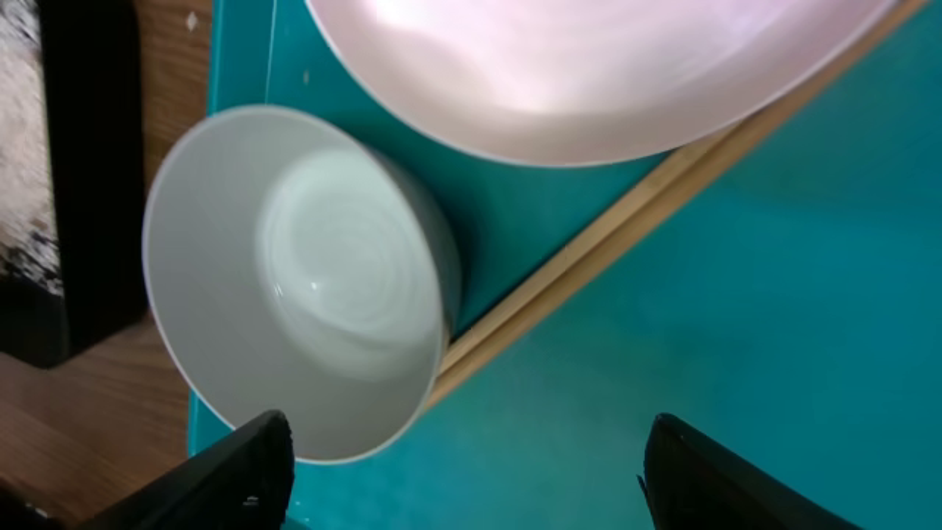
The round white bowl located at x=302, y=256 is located 12.9 centimetres from the end effector's fingertips.
